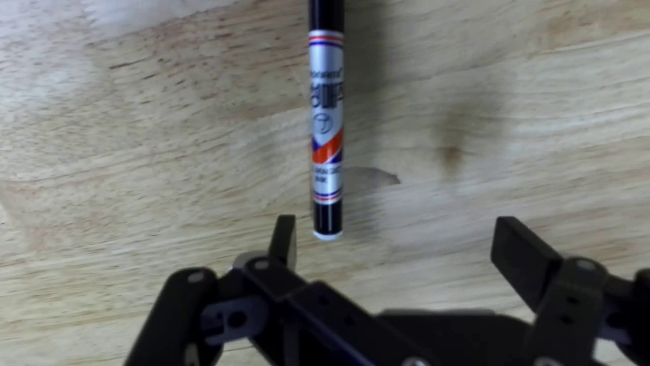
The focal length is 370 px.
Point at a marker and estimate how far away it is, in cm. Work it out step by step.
Location: (328, 95)
Edge pixels: (312, 120), (342, 120)
Apparent size = 342 - 312 = 30 px
Actual size ≈ 1.3 cm
Depth = focal length × actual size / apparent size = 370 × 1.3 / 30 = 16.0 cm
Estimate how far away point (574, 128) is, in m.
0.181
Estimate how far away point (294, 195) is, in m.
0.204
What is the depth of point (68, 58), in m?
0.176
